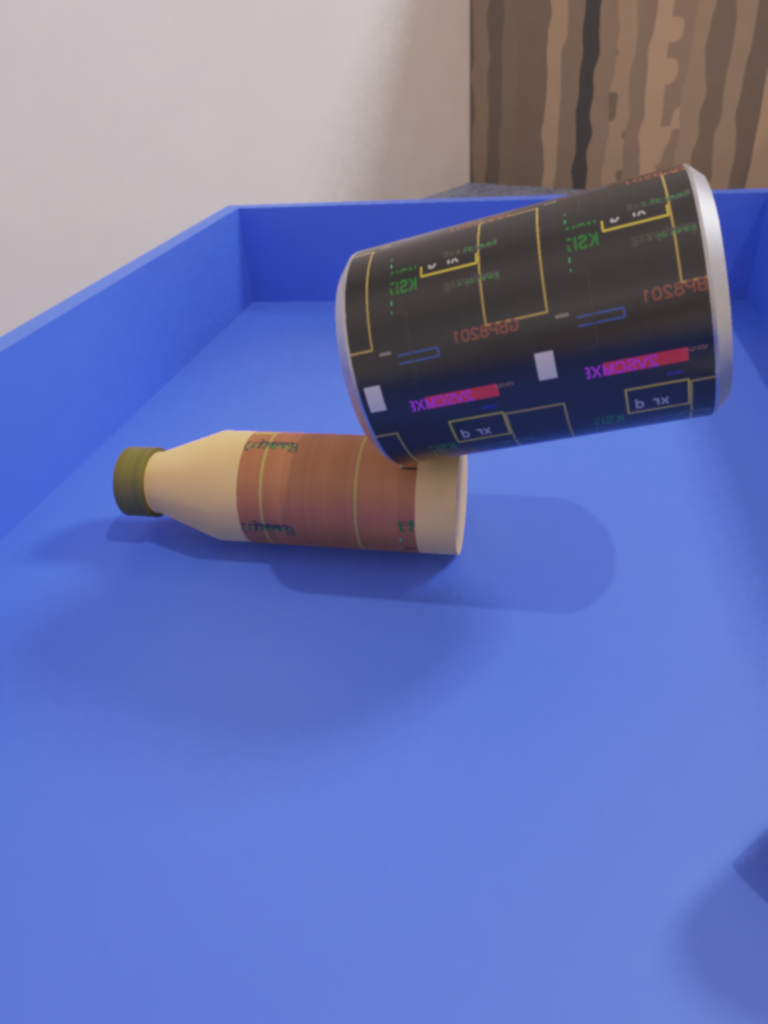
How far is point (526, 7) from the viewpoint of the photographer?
2.790 feet

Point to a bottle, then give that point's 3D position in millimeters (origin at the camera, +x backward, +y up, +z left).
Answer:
[298, 491], at (-277, 8, 32)

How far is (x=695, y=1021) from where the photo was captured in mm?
154

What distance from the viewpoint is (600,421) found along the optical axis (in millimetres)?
221

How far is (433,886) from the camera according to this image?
0.595 feet

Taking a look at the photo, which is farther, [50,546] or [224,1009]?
[50,546]

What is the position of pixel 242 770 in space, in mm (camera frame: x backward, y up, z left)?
(-214, -76, 41)

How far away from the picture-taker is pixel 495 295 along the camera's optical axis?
0.675ft

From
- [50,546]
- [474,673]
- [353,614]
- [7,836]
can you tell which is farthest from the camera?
[50,546]

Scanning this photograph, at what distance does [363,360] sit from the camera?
220mm

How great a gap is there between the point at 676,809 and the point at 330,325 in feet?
1.380

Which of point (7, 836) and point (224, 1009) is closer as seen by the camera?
point (224, 1009)

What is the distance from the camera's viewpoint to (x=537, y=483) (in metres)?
0.336

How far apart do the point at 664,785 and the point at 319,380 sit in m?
0.318

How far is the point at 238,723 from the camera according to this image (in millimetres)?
229

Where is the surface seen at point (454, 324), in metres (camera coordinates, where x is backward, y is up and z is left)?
(-0.210, 0.054, -0.020)

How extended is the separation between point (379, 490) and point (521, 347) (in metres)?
0.085

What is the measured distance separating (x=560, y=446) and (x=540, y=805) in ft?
0.671
